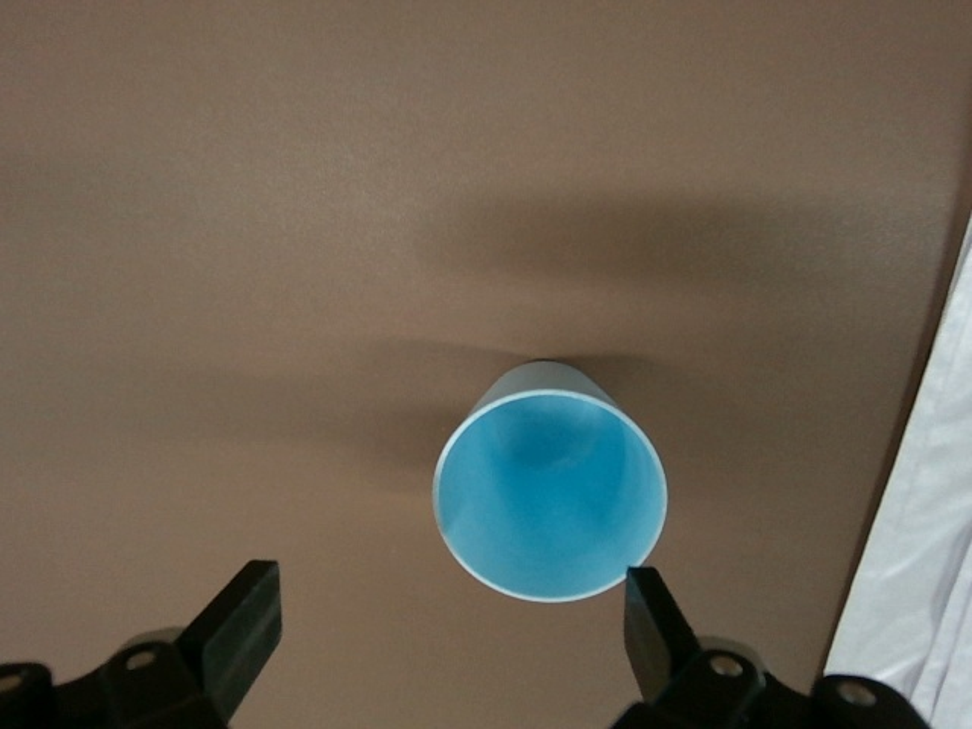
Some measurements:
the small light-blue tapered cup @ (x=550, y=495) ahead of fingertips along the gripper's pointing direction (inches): 4
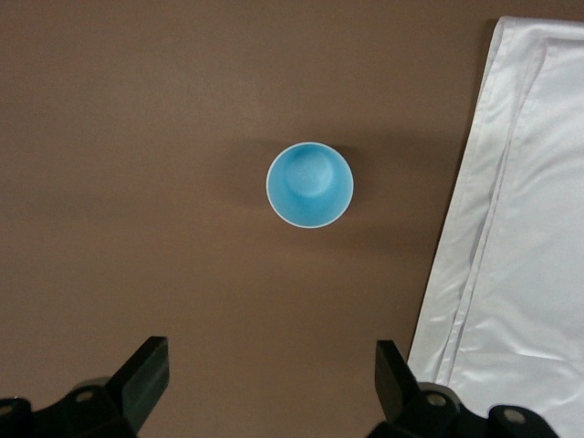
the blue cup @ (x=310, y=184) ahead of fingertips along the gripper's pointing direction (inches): 9
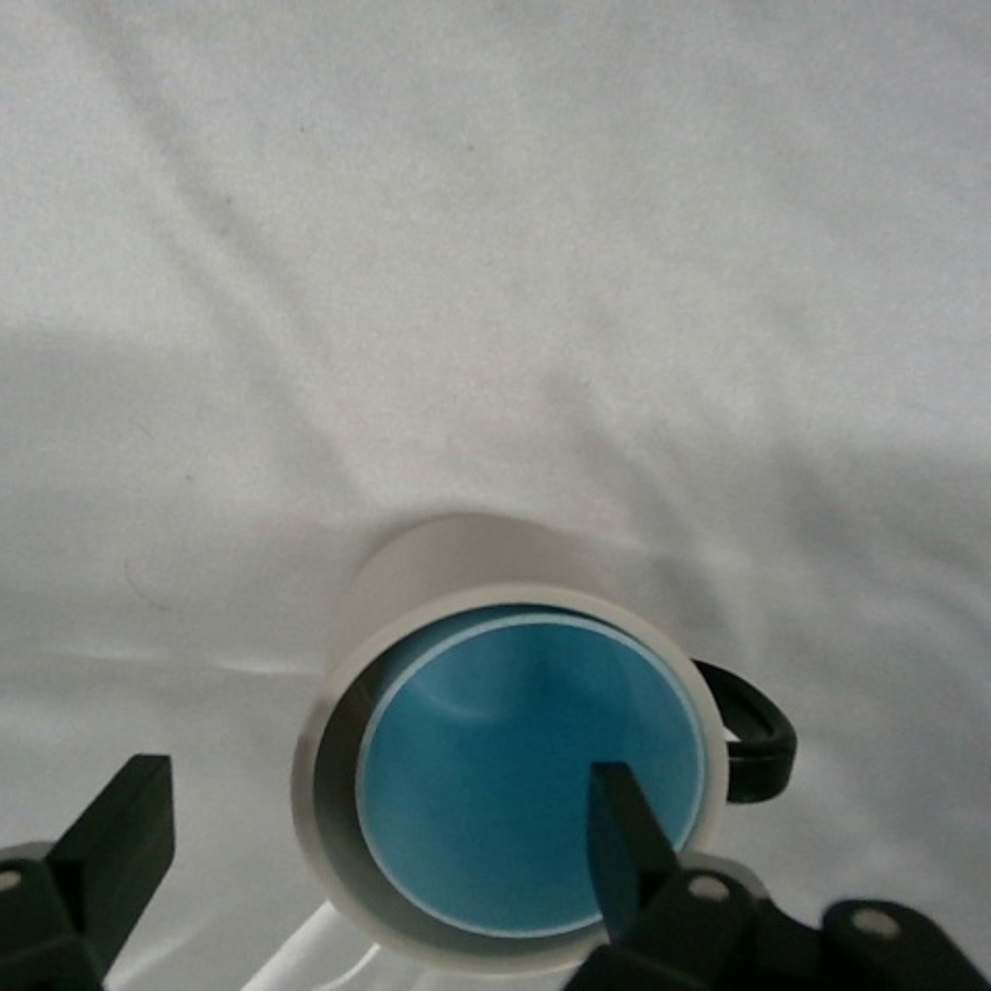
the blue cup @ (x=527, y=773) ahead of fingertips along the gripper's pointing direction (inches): 2
